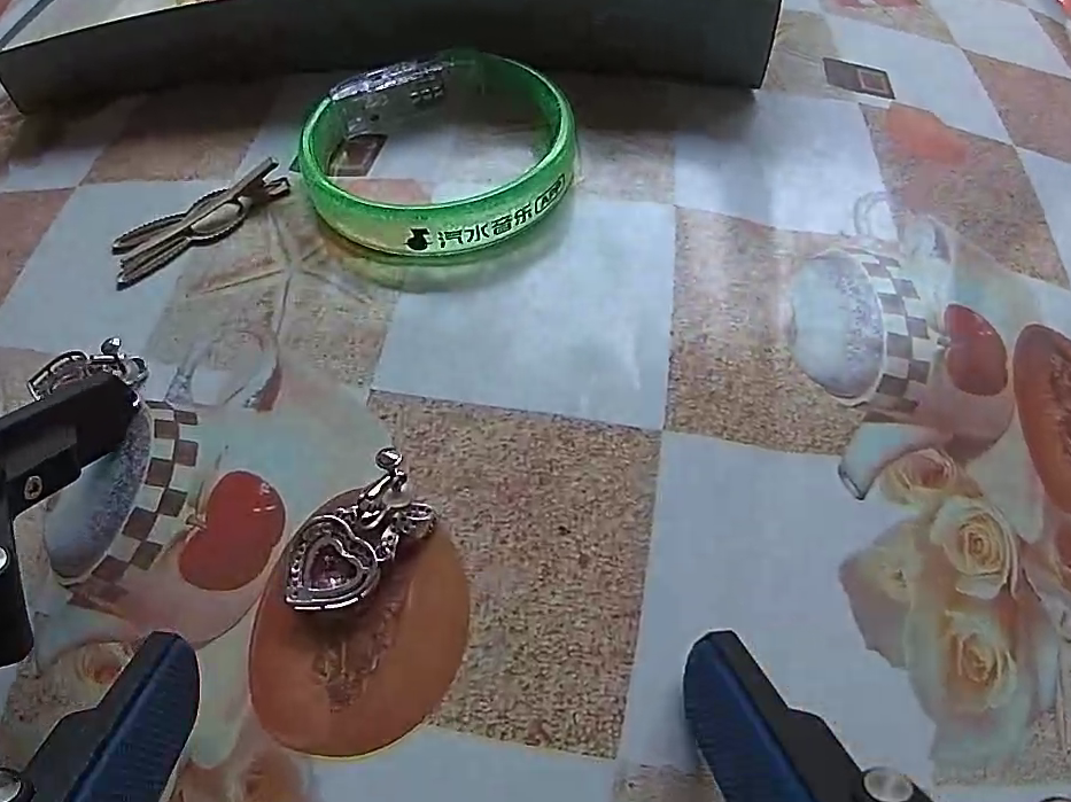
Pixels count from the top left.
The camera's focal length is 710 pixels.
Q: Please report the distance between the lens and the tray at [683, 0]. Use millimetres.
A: 162mm
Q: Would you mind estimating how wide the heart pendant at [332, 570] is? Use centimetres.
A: 1.8cm
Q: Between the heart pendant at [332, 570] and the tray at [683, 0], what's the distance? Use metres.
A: 0.179m
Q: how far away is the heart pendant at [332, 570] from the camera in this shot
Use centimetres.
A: 13.1cm
